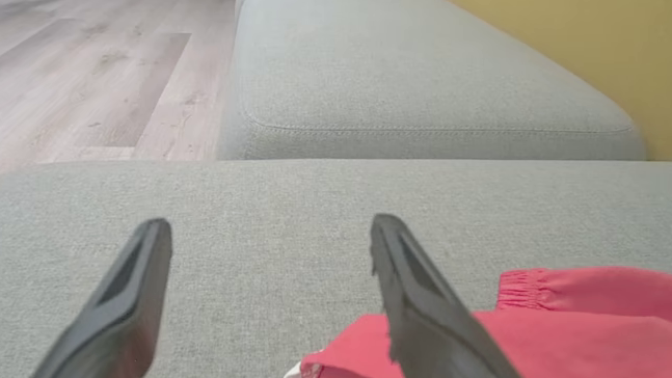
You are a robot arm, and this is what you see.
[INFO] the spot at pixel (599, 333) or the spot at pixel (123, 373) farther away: spot at pixel (599, 333)
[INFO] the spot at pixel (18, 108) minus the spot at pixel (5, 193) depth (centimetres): 103.0
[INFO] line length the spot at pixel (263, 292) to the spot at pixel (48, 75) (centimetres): 176.5
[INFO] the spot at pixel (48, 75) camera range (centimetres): 168.7
